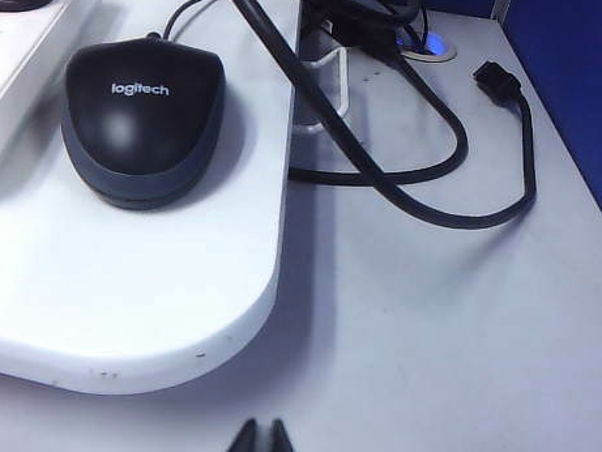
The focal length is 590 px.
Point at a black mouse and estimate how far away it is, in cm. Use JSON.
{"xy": [141, 120], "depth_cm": 20.8}
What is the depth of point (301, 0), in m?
0.403
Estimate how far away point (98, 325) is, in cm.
17.6
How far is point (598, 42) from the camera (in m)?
0.401
